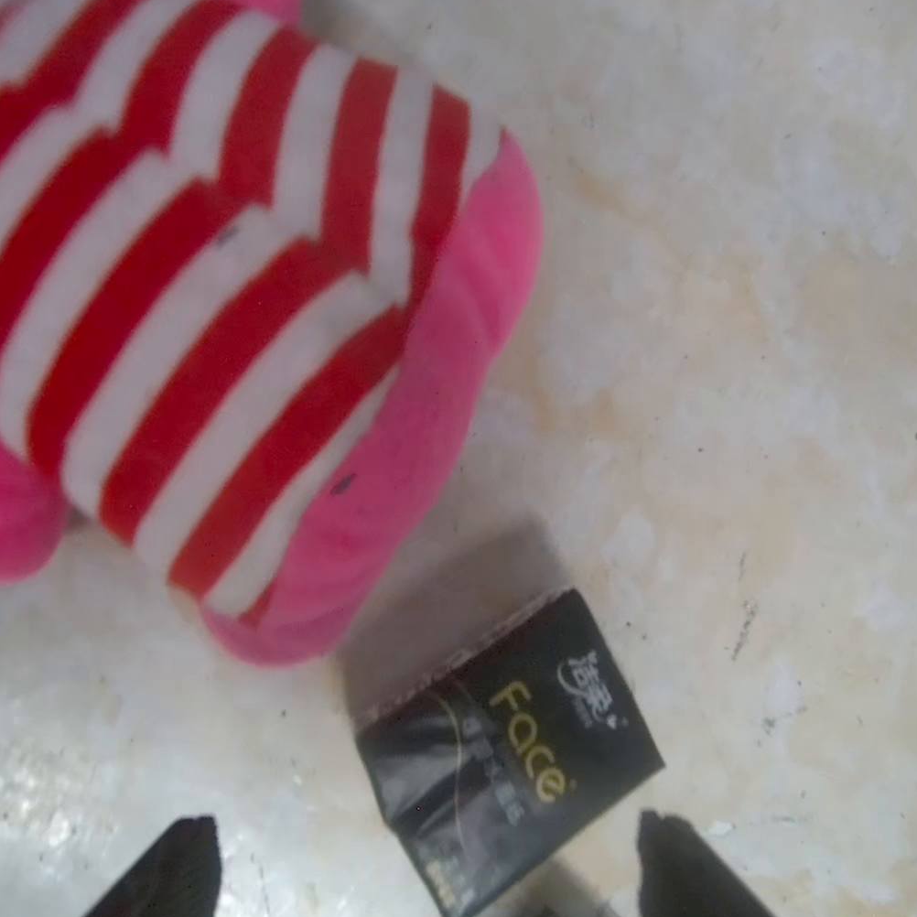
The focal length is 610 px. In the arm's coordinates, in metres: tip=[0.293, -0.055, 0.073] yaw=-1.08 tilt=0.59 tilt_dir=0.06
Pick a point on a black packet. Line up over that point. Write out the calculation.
Black packet: pixel (519, 746)
Spot straight below the gripper: (393, 761)
Gap right in the picture ≈ 0.028 m
Gap up in the picture ≈ 0.001 m
Picture right, in the arm's axes = (cos(yaw), sin(yaw)) = (cos(-1.08), sin(-1.08)) = (0.471, -0.882)
Picture up, in the arm's axes = (-sin(yaw), cos(yaw)) = (0.882, 0.471)
Move = gap right × picture right + gap up × picture up = 0.028 × (0.471, -0.882) + 0.001 × (0.882, 0.471) = (0.014, -0.024) m
Goal = tip + move = (0.293, -0.055) + (0.014, -0.024) = (0.307, -0.079) m
Length of the move = √(0.014² + (-0.024)²) = 0.028 m
Lined up before the move (within 0.02 m)? 0.028 ≥ 0.02, so no
